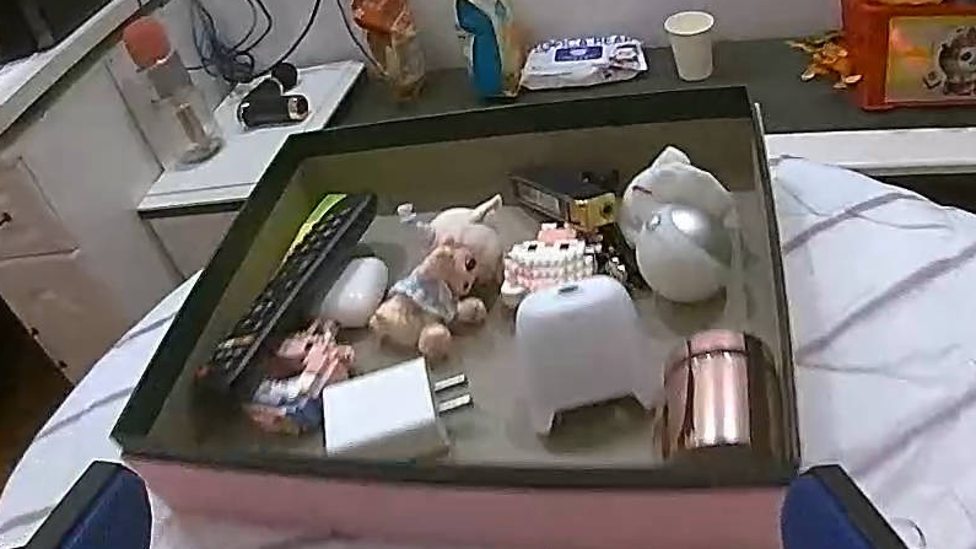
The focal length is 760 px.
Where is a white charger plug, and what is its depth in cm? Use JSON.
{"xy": [382, 414], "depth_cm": 31.9}
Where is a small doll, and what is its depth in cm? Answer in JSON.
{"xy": [431, 295], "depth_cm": 36.2}
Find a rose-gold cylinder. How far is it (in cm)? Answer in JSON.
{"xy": [721, 394], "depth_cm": 25.7}
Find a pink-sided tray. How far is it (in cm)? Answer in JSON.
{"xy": [462, 507], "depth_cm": 26.3}
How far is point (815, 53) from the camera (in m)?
1.05
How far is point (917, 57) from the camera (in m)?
0.85
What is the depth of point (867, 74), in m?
0.91
